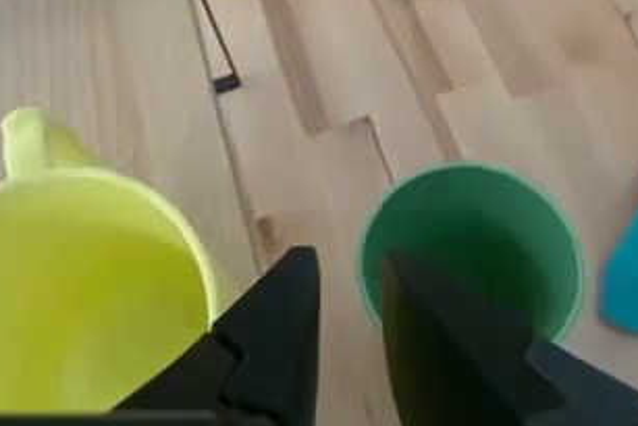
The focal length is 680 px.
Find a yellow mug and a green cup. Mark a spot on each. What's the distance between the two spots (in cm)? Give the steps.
Yellow mug: at (59, 294), depth ≈ 20.7 cm
Green cup: at (464, 215), depth ≈ 31.7 cm
Gap in the image plane ≈ 15.4 cm
Depth gap = 31.7 − 20.7 = 11.0 cm
Straight-line distance = √(gap in the image plane² + depth gap²) = √(15.4² + 11.0²) = 18.9 cm
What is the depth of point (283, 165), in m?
0.432
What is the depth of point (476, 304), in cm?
8.4
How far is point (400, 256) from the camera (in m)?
0.103
